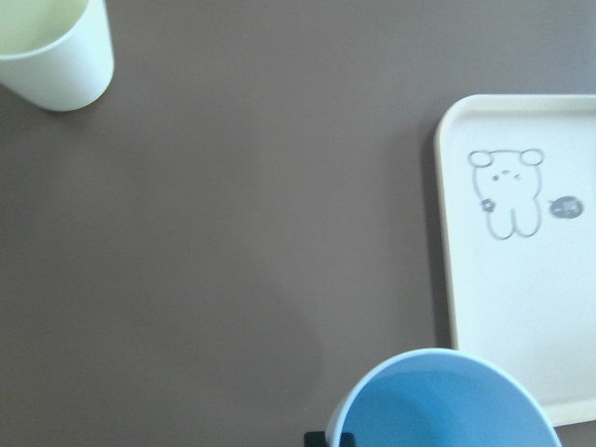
**From the camera, how far is the rabbit drawing at [506, 191]?**
Around 30.8 centimeters.

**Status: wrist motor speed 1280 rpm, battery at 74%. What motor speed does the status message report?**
The reported wrist motor speed is 1280 rpm.

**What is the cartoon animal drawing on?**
The white tray

**Which one is less deep in the scene, the spot at pixel [156, 64] or the spot at pixel [493, 410]?**
the spot at pixel [493, 410]

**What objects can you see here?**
A white cup, a blue cup, a white tray

**Taking depth into account, what's the distance between the rabbit drawing at [506, 191] and the spot at pixel [142, 222]?**
Straight line: 24.6 centimeters.

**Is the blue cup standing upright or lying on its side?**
The blue cup is standing upright.

